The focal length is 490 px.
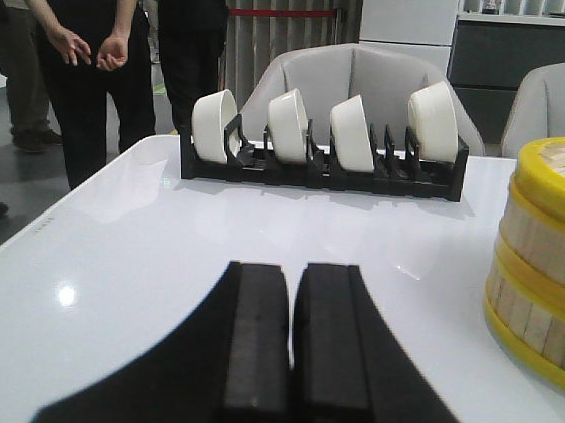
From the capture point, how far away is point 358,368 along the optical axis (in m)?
0.08

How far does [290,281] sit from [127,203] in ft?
0.88

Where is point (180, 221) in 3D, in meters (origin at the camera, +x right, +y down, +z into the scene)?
(-0.124, 0.011, 0.603)

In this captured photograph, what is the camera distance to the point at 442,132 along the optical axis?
66.6 cm

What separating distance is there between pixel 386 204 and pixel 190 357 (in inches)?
24.33

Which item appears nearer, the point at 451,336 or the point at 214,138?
the point at 451,336

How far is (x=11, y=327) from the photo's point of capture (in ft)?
1.35

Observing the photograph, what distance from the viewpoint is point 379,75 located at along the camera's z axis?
1019 mm

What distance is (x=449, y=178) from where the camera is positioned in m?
0.69

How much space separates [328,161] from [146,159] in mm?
296

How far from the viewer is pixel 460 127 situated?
3.071 ft

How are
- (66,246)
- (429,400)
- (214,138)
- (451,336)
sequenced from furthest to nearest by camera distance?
1. (214,138)
2. (66,246)
3. (451,336)
4. (429,400)

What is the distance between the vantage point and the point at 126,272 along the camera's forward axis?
19.42 inches

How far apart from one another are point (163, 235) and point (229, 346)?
0.50 meters

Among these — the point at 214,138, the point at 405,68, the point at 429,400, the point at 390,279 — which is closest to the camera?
the point at 429,400

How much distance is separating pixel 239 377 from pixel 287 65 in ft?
3.27

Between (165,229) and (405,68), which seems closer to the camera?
(165,229)

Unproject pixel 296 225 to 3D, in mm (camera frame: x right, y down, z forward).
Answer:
(17, 17, 606)

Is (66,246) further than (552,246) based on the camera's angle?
Yes

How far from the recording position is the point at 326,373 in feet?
0.26

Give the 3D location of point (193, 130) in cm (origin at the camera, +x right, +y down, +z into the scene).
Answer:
(-12.9, -11.7, 70.9)

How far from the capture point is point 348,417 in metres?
0.07

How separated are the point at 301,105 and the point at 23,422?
0.56m
